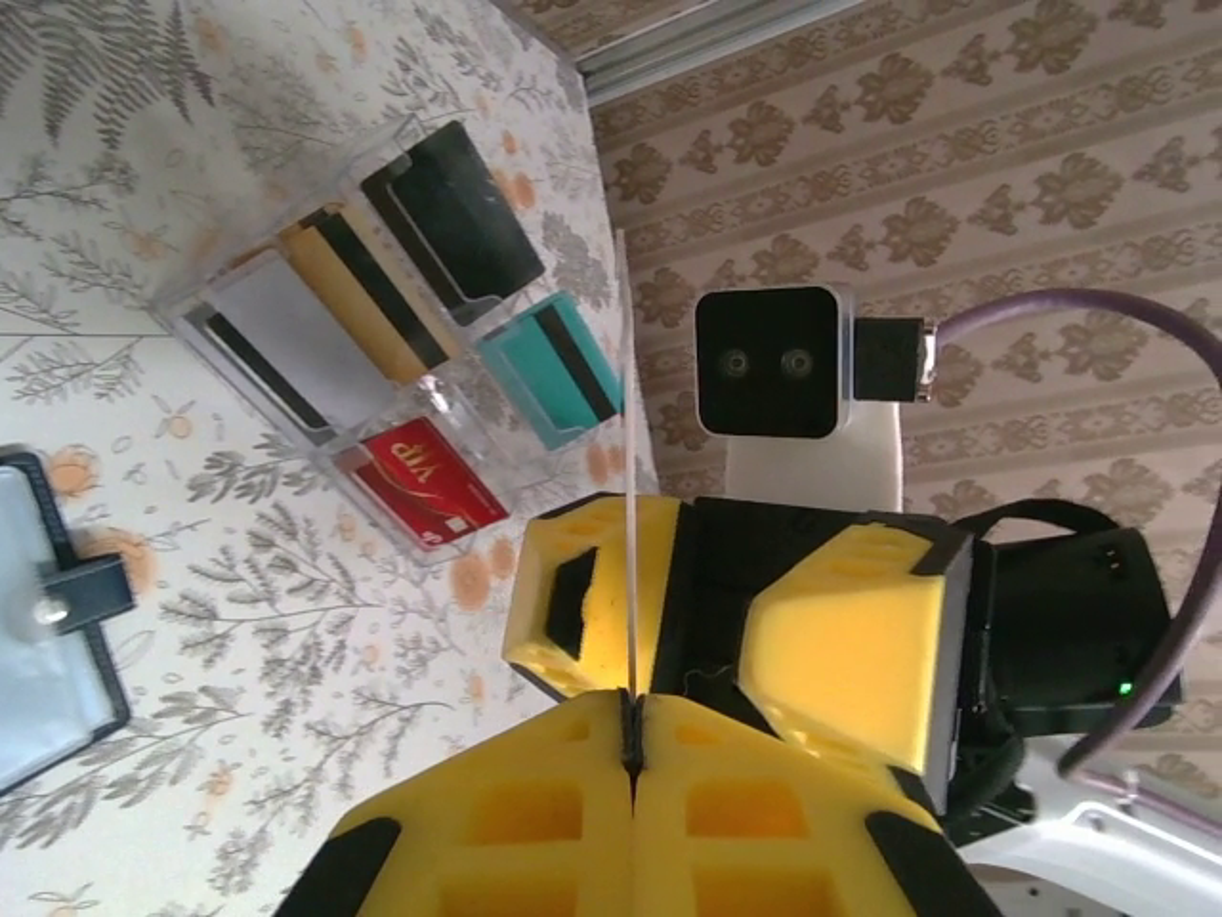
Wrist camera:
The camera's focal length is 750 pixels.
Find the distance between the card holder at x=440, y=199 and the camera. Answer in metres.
0.343 metres

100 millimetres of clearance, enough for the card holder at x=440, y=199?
Yep

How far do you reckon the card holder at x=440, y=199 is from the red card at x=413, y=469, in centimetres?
13.6 centimetres

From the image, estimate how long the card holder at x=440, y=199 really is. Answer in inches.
3.3 inches

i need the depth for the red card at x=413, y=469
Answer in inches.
15.4 inches

